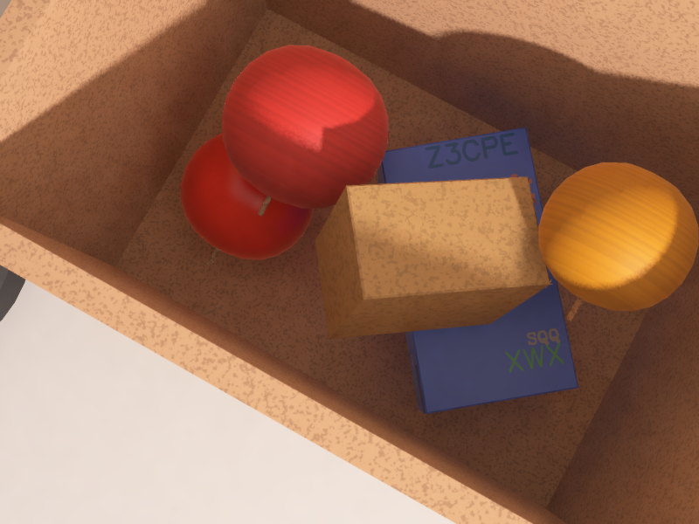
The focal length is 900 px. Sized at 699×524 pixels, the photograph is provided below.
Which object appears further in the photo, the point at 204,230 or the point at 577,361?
the point at 577,361

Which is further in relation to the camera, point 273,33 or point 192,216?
point 273,33

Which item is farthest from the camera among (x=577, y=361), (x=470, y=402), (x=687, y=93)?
(x=577, y=361)

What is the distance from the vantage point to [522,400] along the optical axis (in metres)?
0.50

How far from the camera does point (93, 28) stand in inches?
13.77

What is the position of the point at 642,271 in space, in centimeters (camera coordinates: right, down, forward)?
(10.9, 0.3, 33.5)

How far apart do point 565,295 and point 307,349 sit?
0.489ft

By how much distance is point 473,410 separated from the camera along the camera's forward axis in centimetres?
50.3

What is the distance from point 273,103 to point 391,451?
168 millimetres

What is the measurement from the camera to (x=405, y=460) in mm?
288

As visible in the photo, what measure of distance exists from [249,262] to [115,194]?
90 millimetres

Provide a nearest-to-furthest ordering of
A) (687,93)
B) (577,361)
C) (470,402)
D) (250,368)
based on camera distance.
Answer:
1. (250,368)
2. (687,93)
3. (470,402)
4. (577,361)

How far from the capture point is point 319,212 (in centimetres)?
52.0

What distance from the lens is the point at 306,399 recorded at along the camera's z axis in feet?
0.95

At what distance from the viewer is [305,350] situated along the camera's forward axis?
1.672 feet

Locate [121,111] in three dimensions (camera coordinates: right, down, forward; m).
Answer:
(-0.105, -0.069, 0.414)

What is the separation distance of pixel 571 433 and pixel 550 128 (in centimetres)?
16.8

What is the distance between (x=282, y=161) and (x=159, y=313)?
0.12 metres

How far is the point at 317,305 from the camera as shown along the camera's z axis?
1.682ft

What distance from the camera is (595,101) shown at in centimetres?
41.7

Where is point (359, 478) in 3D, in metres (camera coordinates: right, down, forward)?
(0.006, 0.120, 0.503)

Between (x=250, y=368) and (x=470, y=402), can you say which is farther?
(x=470, y=402)

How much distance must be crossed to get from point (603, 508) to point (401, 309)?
0.13 m
